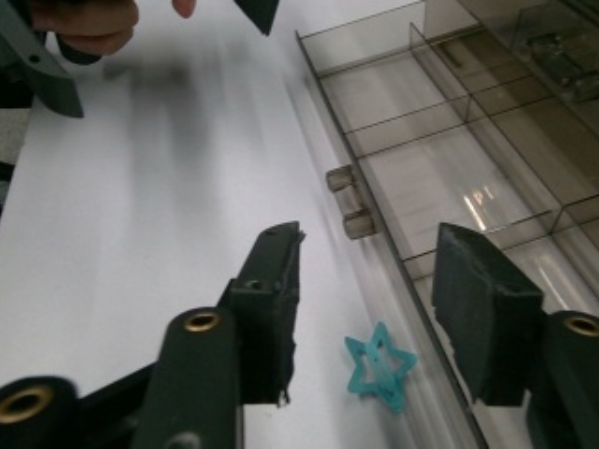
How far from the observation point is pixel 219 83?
25.9 cm

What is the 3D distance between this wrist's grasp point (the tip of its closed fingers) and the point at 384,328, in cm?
4.8

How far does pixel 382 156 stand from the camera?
0.20m

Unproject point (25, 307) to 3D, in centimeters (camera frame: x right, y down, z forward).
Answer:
(-12.1, 3.7, 18.6)

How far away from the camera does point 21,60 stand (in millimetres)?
138

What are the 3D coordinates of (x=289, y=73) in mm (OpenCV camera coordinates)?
(-6, -93, 252)

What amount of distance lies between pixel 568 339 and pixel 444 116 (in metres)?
0.17

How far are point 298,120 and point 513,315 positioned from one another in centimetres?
17.7

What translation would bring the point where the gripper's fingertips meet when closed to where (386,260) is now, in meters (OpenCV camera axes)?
(0.017, 0.005, 0.042)

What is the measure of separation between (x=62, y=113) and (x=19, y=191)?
0.378 ft

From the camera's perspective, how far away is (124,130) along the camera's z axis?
0.815 ft

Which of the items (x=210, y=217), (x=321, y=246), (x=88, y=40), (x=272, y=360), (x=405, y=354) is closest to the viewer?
(x=272, y=360)

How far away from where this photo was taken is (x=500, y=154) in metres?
0.18

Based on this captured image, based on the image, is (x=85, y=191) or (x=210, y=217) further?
(x=85, y=191)

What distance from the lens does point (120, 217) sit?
8.14 inches

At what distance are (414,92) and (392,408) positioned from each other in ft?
0.54

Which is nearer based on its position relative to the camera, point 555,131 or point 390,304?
point 390,304

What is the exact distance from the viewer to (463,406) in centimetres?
9.0

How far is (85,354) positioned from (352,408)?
10.8 centimetres

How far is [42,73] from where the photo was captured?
137mm

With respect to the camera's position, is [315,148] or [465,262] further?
[315,148]

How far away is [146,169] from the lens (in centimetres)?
22.4

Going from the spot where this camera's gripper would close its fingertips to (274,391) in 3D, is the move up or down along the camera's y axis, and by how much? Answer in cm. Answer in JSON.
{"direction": "down", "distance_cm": 2.2}

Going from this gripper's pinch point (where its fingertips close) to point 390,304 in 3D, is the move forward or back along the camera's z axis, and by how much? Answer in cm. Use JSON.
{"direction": "forward", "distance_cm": 4.2}

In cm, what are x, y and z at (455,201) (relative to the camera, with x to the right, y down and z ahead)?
(6.9, -1.0, 17.3)

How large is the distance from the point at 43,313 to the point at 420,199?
172 millimetres

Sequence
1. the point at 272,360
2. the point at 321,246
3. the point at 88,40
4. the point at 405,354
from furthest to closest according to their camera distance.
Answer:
the point at 88,40
the point at 321,246
the point at 405,354
the point at 272,360
